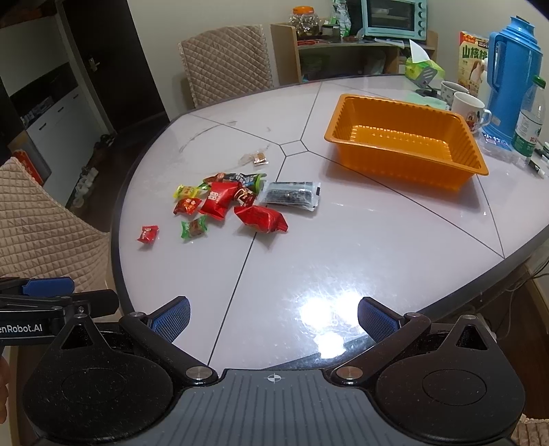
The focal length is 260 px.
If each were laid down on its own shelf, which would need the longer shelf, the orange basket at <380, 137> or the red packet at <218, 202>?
the orange basket
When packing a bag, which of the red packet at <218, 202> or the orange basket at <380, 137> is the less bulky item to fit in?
the red packet
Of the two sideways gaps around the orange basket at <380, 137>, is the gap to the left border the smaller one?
no
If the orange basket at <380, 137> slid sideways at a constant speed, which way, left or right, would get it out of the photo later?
left
